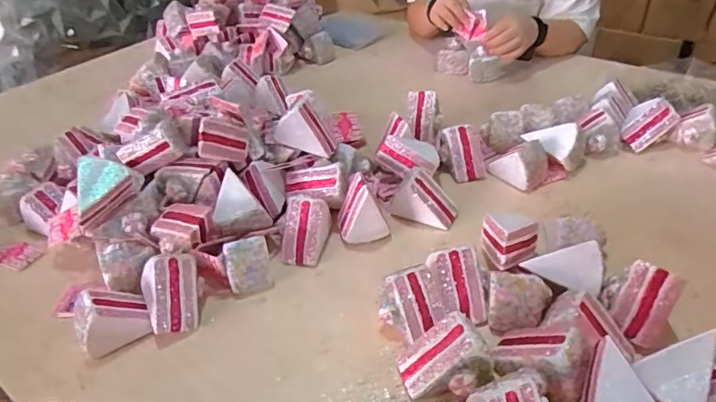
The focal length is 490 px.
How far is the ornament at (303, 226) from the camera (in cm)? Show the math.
Edges: (306, 196), (306, 266)
Real size ≈ 9.7 cm
Size in pixels = 266 - 196 = 70 px
Depth = focal length * real size / size in pixels = 490 * 9.7 / 70 = 67.9 cm
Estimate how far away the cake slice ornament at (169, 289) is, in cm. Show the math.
Edges: (169, 253), (169, 333)
Real size ≈ 9.7 cm
Size in pixels = 333 - 253 = 80 px
Depth = focal length * real size / size in pixels = 490 * 9.7 / 80 = 59.4 cm
